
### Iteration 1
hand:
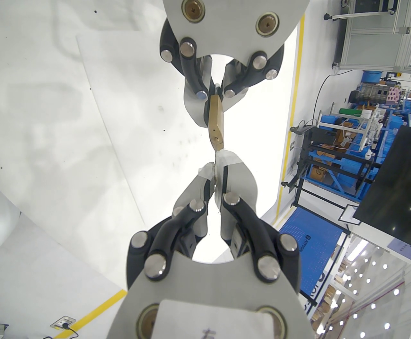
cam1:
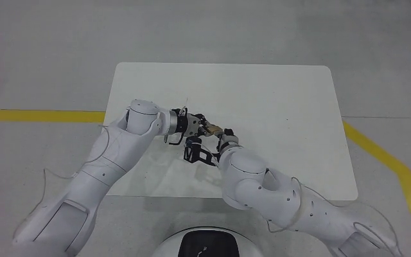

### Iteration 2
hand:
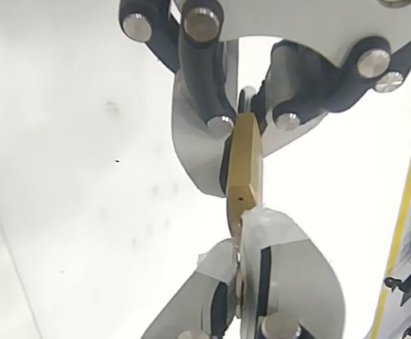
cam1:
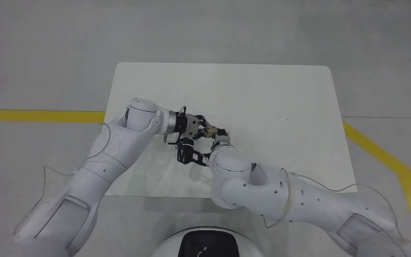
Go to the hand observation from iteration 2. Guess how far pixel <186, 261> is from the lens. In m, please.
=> roughly 0.31m
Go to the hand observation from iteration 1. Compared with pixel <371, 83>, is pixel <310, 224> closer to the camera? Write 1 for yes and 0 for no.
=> 1
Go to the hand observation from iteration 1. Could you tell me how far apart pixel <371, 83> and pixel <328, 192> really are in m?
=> roughly 4.24m
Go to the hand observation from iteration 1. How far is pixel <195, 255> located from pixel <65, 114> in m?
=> roughly 0.45m
